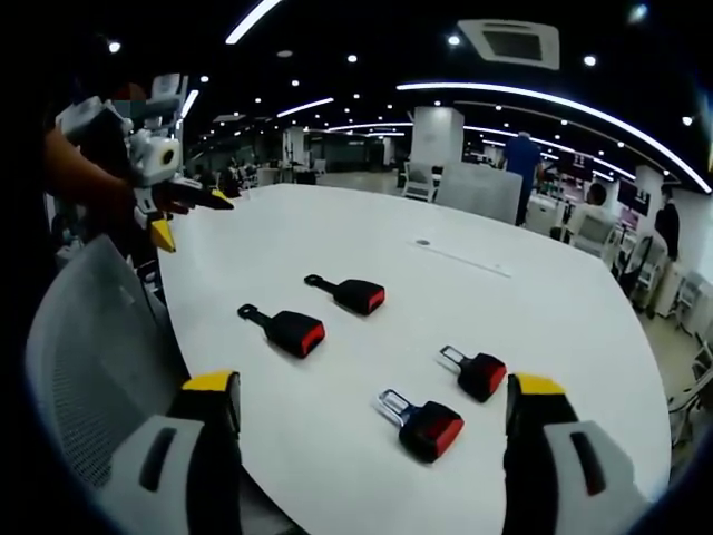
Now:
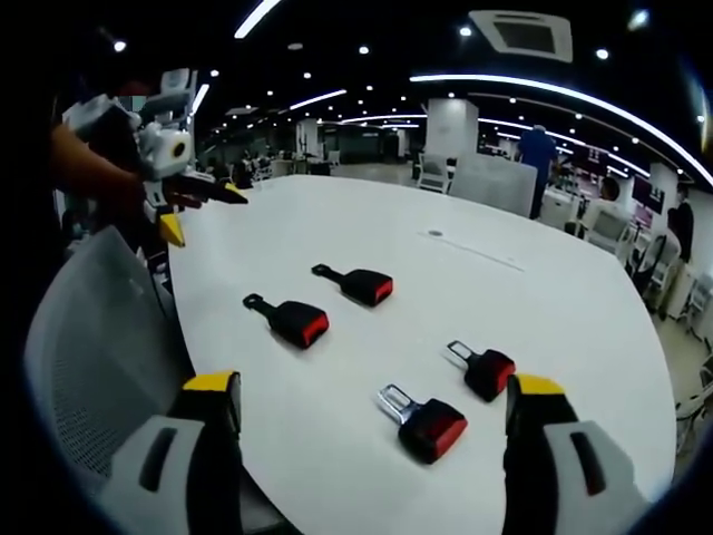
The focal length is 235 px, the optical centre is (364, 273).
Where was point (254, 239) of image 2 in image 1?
[244, 248]
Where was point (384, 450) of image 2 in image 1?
[385, 452]
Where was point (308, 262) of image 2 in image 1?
[299, 272]
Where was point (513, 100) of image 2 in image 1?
[498, 108]
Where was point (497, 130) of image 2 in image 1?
[482, 138]
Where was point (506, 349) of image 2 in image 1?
[495, 353]
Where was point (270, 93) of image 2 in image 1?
[258, 100]
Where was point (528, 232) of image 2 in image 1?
[515, 239]
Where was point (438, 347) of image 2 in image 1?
[430, 352]
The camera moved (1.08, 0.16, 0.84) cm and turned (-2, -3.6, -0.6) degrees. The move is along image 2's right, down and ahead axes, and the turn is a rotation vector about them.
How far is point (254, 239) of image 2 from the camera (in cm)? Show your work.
Match in image 1: (244, 248)
Lens distortion: too large to triangulate
Estimated depth ≈ 56.3 cm
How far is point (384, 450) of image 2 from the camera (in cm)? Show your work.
Match in image 1: (385, 452)
Lens distortion: too large to triangulate
Estimated depth ≈ 16.0 cm
